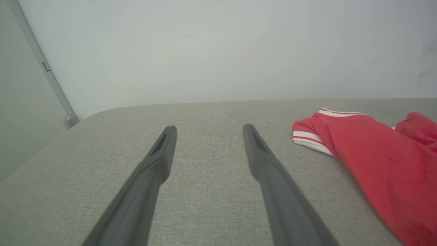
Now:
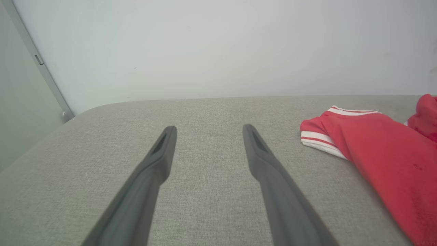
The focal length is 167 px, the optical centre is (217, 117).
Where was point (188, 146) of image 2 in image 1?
[190, 146]
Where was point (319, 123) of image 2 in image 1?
[309, 123]
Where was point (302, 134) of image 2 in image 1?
[294, 134]
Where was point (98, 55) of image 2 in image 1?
[103, 62]
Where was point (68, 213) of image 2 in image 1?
[83, 205]
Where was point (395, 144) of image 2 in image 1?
[374, 141]
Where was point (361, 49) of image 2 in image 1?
[352, 54]
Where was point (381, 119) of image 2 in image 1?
[364, 119]
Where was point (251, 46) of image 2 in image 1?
[248, 53]
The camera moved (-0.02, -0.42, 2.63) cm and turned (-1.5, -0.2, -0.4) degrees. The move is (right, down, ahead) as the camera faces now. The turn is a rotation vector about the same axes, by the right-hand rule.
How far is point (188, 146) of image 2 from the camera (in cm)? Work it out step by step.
In image 1: (190, 146)
Lens distortion: small
Without the rotation = (190, 146) rotated by (1.5, 0.2, 0.4) degrees = (191, 141)
Disparity in y = 141 - 146 = -5 px, too small to triangulate
Depth by eye ≈ 26.1 cm
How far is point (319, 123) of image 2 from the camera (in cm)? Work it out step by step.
In image 1: (309, 123)
Lens distortion: small
Without the rotation = (309, 123) rotated by (1.5, 0.2, 0.4) degrees = (310, 119)
Disparity in x = 310 - 319 = -9 px, too small to triangulate
Depth by eye ≈ 24.9 cm
